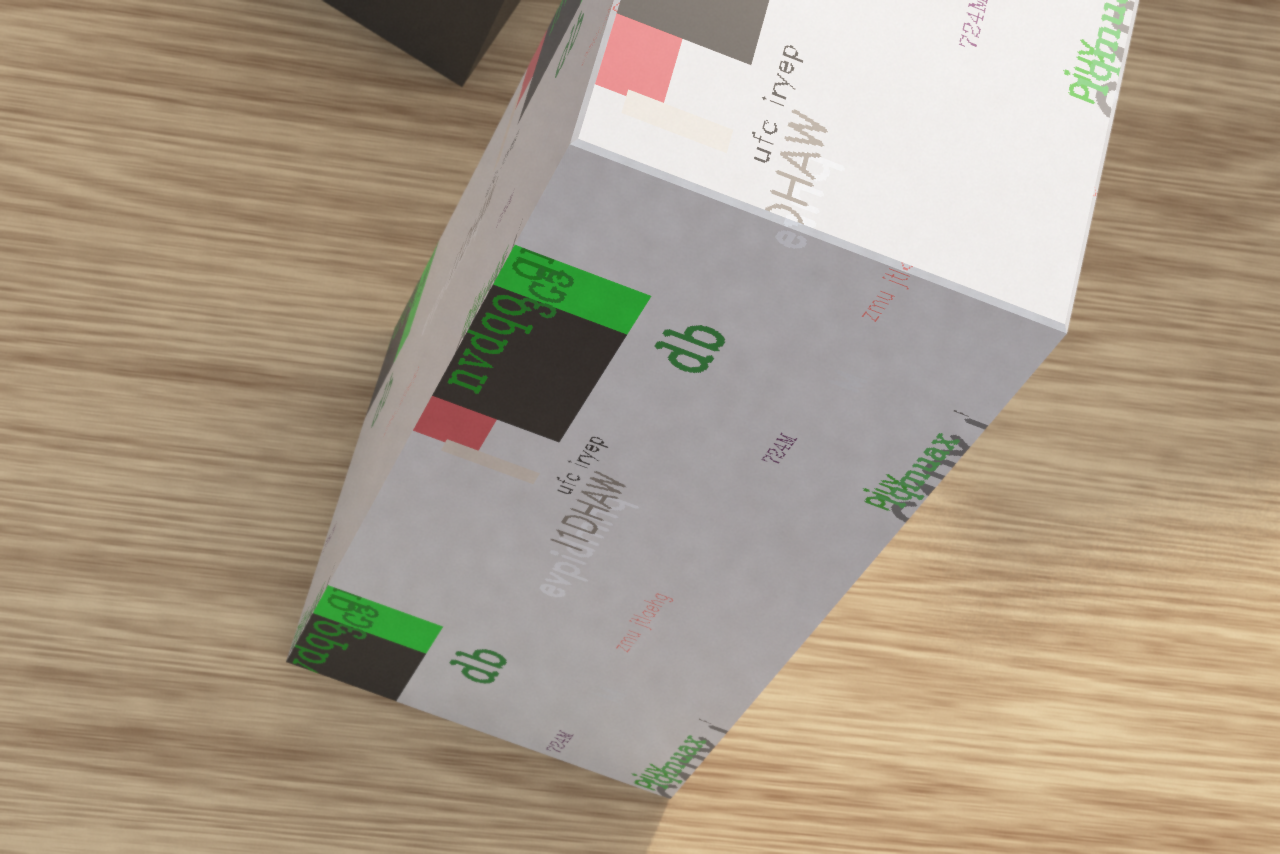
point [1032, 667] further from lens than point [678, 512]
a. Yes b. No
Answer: a.
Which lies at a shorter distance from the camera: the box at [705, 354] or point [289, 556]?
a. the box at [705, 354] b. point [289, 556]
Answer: a.
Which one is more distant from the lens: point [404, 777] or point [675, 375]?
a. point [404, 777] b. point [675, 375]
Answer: a.
